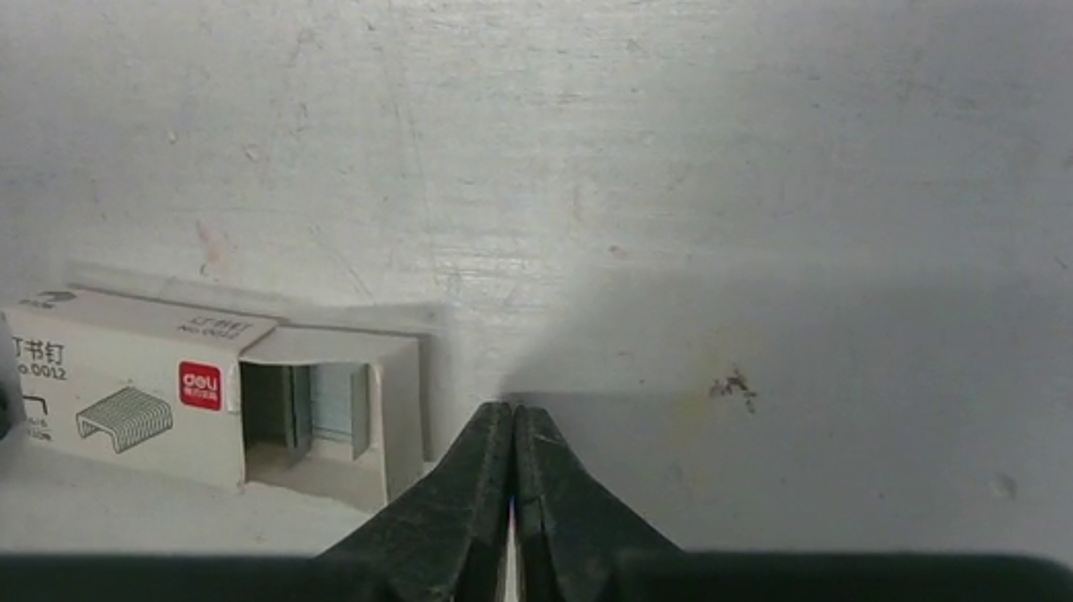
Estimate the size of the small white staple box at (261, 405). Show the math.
True size ≈ 7.8 cm
Edges: (19, 370), (420, 428)
Size in pixels = √((420 - 19)² + (428 - 370)²) = 405 px
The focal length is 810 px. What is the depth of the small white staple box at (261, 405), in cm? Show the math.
Distance = focal length × true size / size in pixels = 810 × 7.8 / 405 = 15.6 cm
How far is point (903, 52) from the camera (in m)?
0.115
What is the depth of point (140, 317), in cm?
15.2
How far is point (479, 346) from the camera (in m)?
0.148
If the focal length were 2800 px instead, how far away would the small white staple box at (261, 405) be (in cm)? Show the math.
Distance = focal length × true size / size in pixels = 2800 × 7.8 / 405 = 53.9 cm
